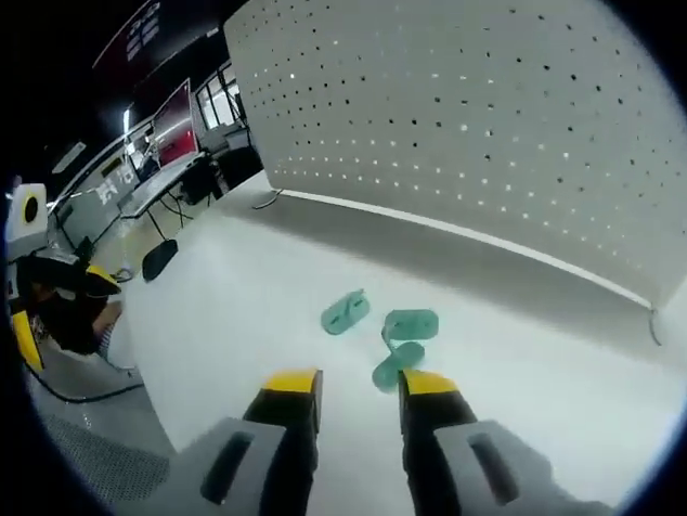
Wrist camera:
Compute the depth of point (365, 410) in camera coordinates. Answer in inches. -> 5.4 in
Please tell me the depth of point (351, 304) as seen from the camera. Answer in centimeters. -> 20.0 cm
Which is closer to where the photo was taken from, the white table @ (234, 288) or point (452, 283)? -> Point (452, 283)
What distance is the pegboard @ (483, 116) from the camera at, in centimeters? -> 14.5 cm
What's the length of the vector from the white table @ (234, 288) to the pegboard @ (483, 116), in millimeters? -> 323 mm
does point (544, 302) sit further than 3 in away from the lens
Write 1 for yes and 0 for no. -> 1
